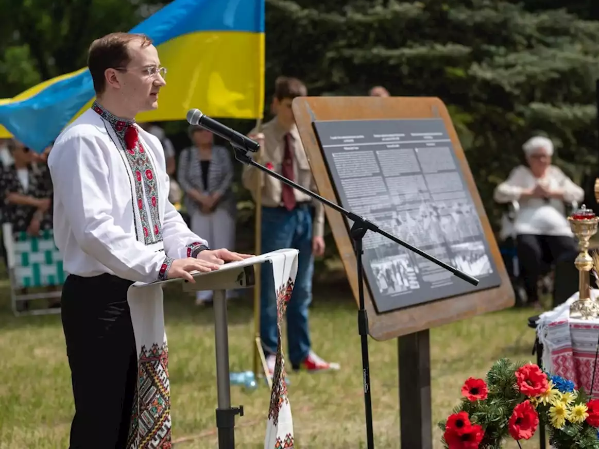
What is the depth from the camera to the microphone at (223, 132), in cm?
645.7
